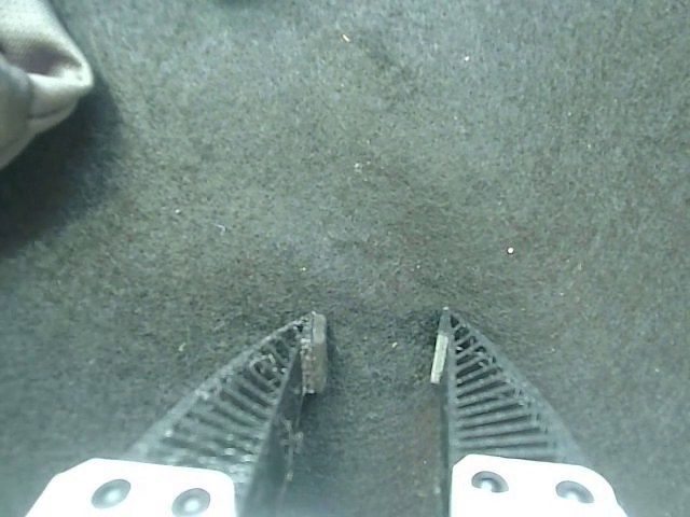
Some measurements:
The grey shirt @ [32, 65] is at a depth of 124 mm.
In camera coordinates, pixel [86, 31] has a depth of 129 mm.
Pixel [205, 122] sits 135 mm from the camera.
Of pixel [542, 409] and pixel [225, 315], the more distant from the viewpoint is pixel [225, 315].
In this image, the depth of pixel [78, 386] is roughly 137 mm.
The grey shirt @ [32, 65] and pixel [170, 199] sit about 47 mm from each other.
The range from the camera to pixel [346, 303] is 138 mm.
